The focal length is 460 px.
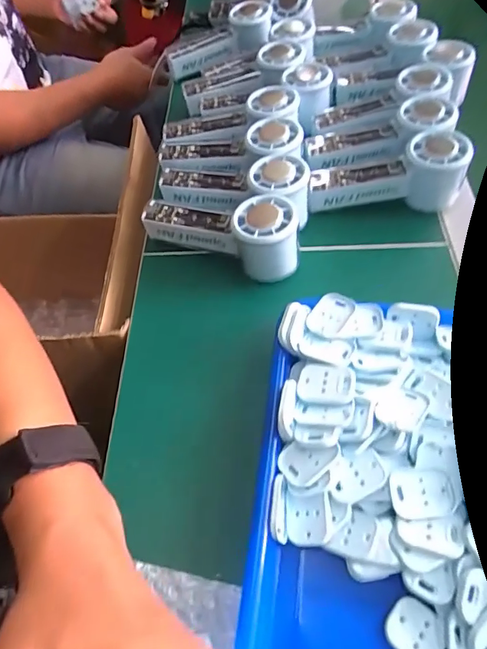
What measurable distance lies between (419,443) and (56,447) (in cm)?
22.4

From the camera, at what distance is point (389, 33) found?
0.55 metres

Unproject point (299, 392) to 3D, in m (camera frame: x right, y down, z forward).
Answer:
(0.041, 0.049, 0.332)

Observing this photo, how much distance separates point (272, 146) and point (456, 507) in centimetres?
34.1

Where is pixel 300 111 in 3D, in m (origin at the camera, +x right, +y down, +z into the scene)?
(0.062, -0.232, 0.500)

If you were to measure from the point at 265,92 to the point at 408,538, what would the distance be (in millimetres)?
456

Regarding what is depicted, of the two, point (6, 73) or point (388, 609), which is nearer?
point (388, 609)

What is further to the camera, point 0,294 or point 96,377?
point 96,377

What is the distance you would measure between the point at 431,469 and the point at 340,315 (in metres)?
0.13

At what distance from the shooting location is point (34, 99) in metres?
0.68

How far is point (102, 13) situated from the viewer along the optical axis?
0.84 m

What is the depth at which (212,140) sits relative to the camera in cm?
49.4

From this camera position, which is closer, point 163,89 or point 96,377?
point 96,377

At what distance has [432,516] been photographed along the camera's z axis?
0.28 m

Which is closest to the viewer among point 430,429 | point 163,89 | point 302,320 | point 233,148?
point 430,429

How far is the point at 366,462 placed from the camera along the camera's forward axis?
11.94 inches

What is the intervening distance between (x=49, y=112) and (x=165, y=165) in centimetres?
29.2

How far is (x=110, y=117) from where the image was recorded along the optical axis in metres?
0.86

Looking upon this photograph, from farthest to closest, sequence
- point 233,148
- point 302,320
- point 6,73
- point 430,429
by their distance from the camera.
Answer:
point 6,73
point 233,148
point 302,320
point 430,429

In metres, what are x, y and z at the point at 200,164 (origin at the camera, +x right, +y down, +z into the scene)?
(-0.045, -0.167, 0.481)

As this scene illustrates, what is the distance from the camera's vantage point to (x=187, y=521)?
42.2 centimetres

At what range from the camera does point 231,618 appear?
0.28m

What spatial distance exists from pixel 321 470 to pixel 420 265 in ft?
0.82
